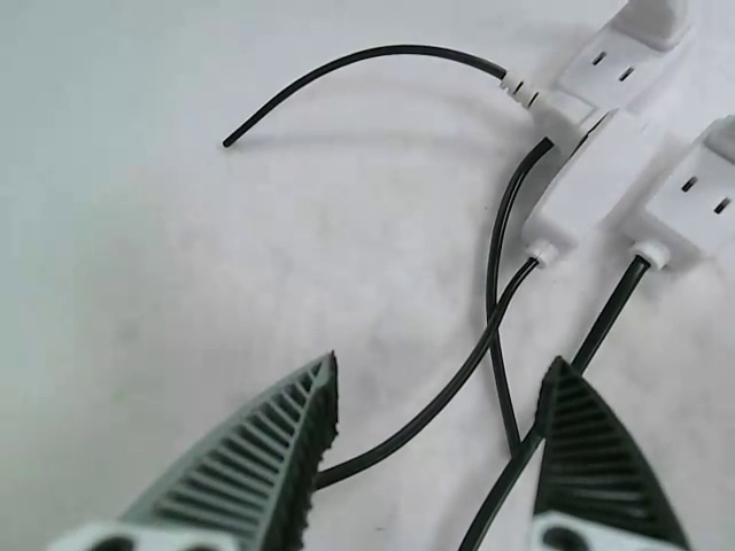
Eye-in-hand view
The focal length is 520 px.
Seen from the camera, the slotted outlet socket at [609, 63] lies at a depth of 170 millimeters.
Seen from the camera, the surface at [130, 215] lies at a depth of 195 millimeters.
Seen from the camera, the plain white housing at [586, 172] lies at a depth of 151 millimeters.
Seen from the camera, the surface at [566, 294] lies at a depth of 163 millimeters.
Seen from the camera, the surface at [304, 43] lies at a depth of 205 millimeters.
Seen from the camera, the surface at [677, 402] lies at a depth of 150 millimeters.
